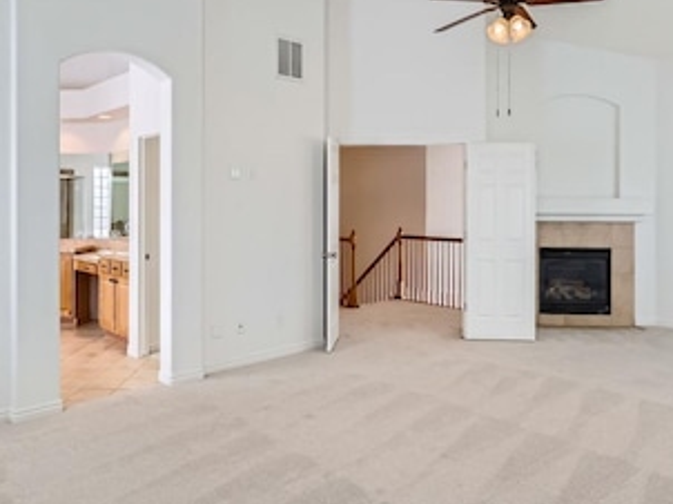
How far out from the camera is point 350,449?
4137 millimetres

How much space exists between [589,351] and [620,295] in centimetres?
152

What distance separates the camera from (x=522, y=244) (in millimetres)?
7308

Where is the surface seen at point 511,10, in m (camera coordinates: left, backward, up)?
(-1.18, -4.49, 1.66)

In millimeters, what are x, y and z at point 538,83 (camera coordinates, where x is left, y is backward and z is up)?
(-2323, -7733, 1983)

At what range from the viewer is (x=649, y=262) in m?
8.10

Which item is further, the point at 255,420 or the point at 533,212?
the point at 533,212

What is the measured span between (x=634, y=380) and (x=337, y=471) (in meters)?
3.18

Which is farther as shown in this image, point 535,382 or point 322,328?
point 322,328

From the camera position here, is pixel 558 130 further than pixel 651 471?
Yes

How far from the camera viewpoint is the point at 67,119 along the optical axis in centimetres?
868

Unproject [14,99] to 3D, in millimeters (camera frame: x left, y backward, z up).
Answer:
(2184, -4227, 1037)

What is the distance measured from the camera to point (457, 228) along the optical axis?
35.3 ft

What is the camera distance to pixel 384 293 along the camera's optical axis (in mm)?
10373

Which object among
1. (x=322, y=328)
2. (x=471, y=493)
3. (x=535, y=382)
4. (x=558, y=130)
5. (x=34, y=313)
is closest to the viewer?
(x=471, y=493)

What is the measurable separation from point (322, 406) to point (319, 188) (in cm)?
240

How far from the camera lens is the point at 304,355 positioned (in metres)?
6.39

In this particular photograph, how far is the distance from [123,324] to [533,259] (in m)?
4.42

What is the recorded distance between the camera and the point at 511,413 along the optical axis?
4.86 m

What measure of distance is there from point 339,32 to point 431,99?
1227 millimetres

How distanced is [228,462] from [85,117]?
6.31 meters

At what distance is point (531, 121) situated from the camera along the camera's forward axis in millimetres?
7763

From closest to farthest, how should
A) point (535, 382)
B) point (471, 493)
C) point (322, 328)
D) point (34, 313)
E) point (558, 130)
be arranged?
1. point (471, 493)
2. point (34, 313)
3. point (535, 382)
4. point (322, 328)
5. point (558, 130)
